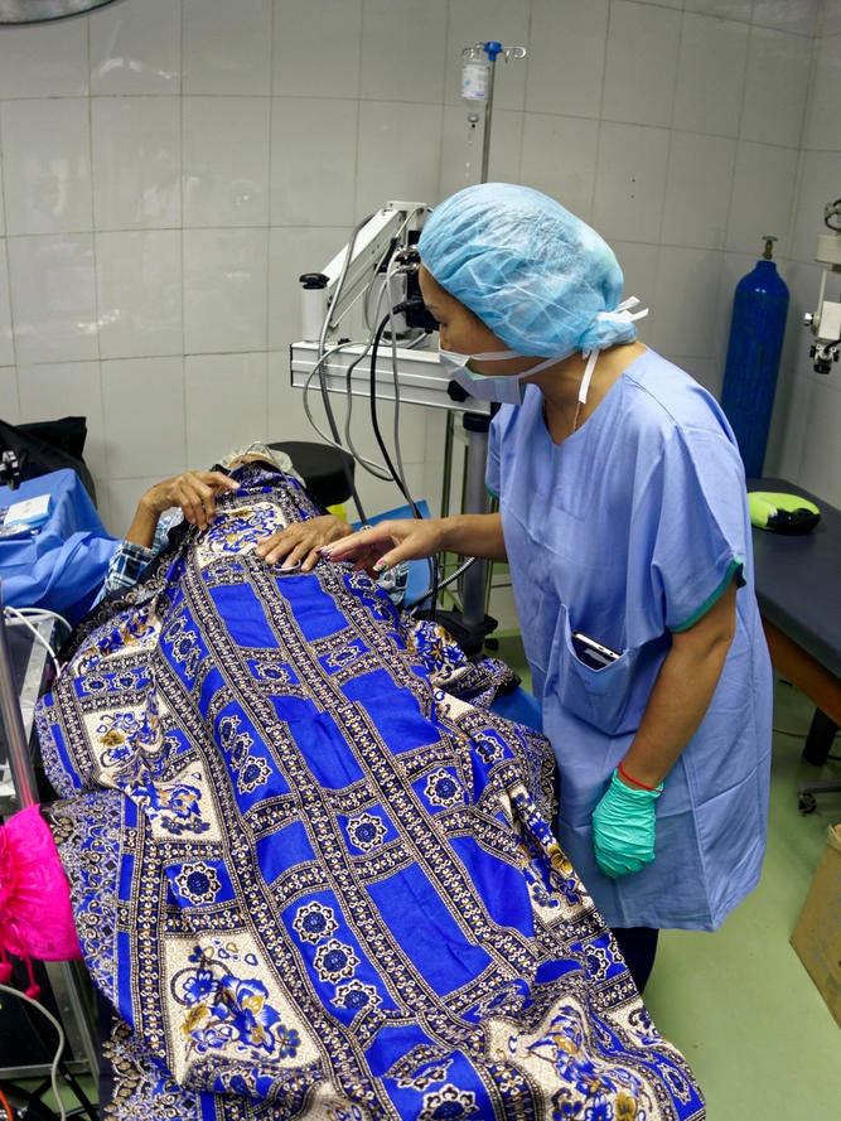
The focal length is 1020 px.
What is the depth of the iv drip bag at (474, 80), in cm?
255.5
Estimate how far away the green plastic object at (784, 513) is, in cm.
245.1
